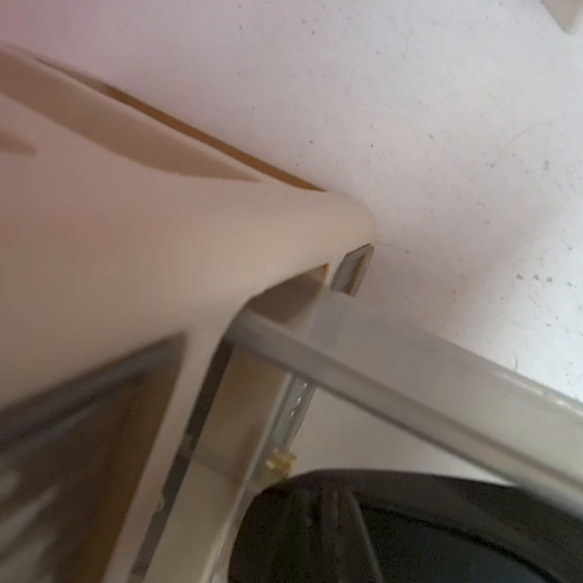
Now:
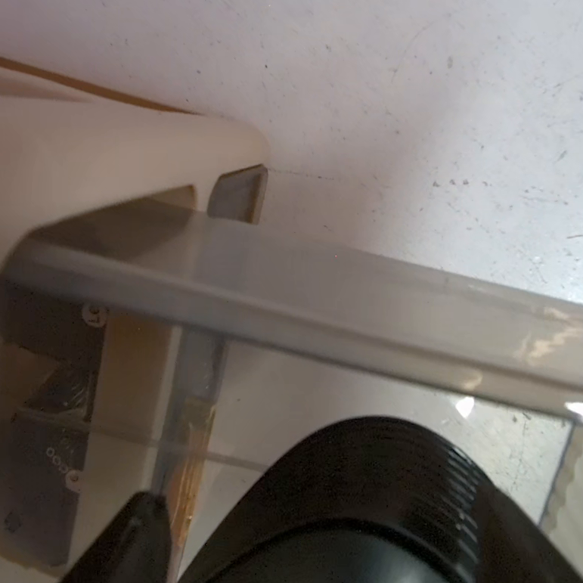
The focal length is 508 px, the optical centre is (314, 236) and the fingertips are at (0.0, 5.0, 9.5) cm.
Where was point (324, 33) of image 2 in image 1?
[429, 124]
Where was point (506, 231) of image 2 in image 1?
out of view
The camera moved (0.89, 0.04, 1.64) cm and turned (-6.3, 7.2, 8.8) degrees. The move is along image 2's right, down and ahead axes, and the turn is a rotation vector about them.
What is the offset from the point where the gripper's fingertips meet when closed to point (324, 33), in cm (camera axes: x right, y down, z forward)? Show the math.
Same point in image 1: (429, 124)
Lens distortion: small, but non-square pixels can throw off triangulation
Depth ≈ 19.6 cm
Right of the camera ≈ 0.4 cm
Down from the camera ≈ -7.3 cm
Offset = (right, down, depth) - fingertips = (0.4, -7.3, 19.6) - (0.0, 5.0, 9.5) = (0.4, -12.3, 10.1) cm
If I closed now, would that point be between the fingertips? no
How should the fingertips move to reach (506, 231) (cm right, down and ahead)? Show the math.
Same point in image 1: out of view, so can't triangulate
Depth ≈ 20.2 cm
Right of the camera = (x - centre x) * depth / focal length = (506 - 314) * 20.2 / 508 = 7.6 cm
Down from the camera = (y - centre y) * depth / focal length = (231 - 236) * 20.2 / 508 = -0.2 cm
Offset = (right, down, depth) - fingertips = (7.6, -0.2, 20.2) - (0.0, 5.0, 9.5) = (7.6, -5.2, 10.7) cm
If I closed now, would that point be between the fingertips? no
